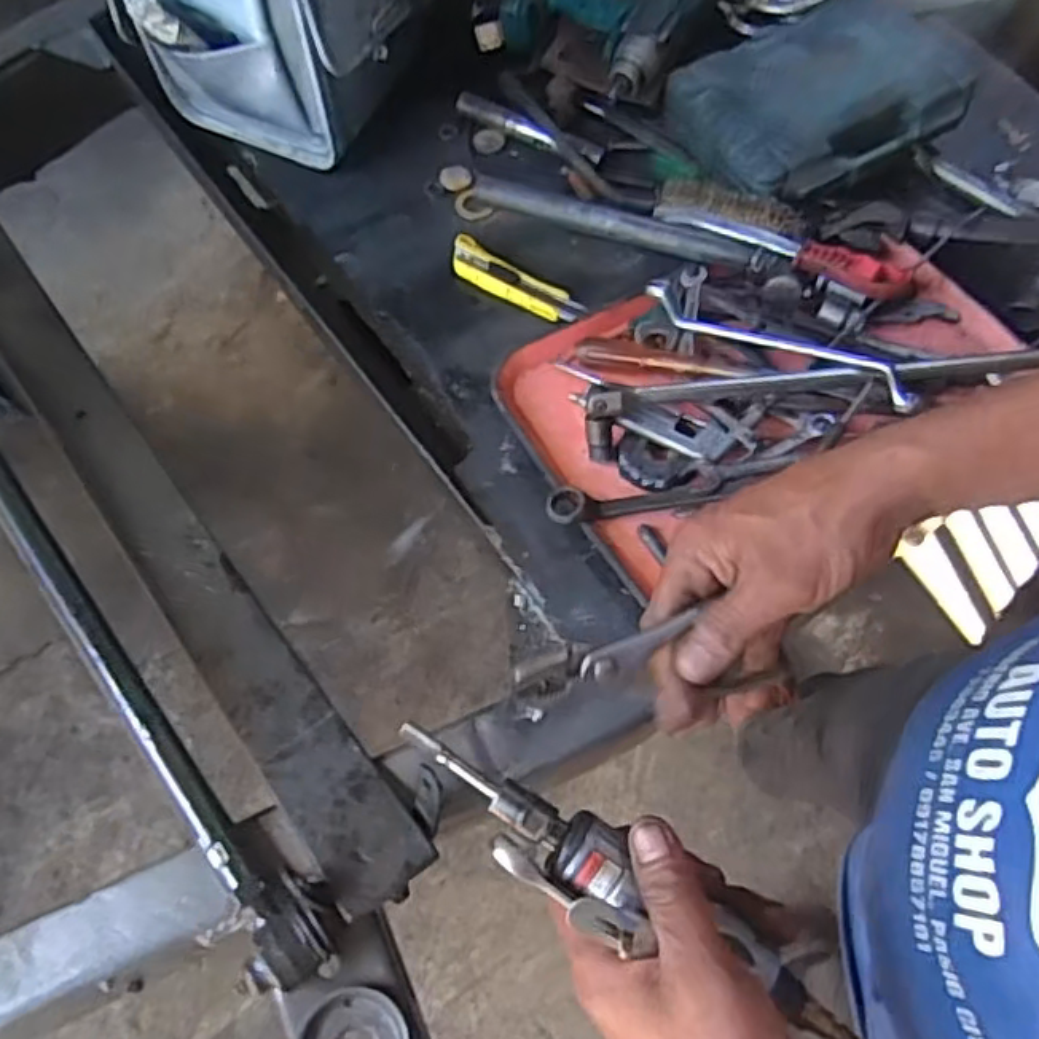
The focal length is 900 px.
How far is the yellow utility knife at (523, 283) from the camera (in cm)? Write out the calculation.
Edges: (453, 242), (582, 316)
True size parallel to the image plane ≈ 13.8 cm
Size in the image = √((582 − 453)² + (316 − 242)²) = 149 px
Depth = focal length × true size ÷ size in the image = 900 × 13.8 ÷ 149 = 83.4 cm
